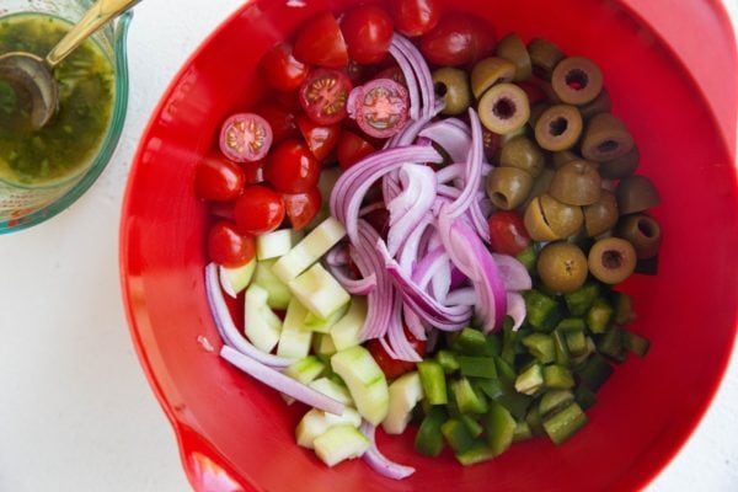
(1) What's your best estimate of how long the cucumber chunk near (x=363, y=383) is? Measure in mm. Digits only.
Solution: 32
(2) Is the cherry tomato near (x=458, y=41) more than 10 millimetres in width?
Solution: yes
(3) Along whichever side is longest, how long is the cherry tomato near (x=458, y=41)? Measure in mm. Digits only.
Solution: 30
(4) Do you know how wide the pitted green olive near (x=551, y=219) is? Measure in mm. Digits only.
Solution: 17
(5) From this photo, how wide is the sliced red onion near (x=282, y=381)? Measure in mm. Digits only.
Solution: 7
